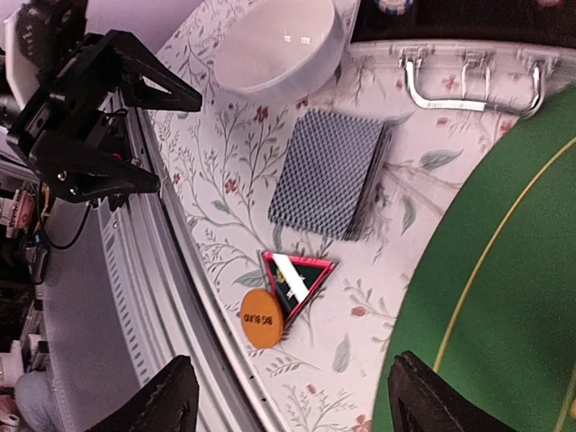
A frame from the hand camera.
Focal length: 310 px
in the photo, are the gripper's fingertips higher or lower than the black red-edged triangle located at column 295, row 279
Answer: Lower
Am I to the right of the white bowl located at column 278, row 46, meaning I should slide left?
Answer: Yes
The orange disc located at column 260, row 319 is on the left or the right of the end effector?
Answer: left
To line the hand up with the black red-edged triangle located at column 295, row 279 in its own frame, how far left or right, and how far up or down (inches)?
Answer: 0.2 to the right, 2.1 down
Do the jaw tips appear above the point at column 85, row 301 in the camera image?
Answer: No
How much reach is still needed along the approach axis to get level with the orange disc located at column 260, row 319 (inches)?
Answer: 4.3
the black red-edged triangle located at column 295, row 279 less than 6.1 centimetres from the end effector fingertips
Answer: No
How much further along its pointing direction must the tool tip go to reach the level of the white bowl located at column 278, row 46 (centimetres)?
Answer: 25.4
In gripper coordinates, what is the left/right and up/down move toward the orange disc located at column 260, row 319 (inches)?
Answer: 0.9 to the left, 3.3 down
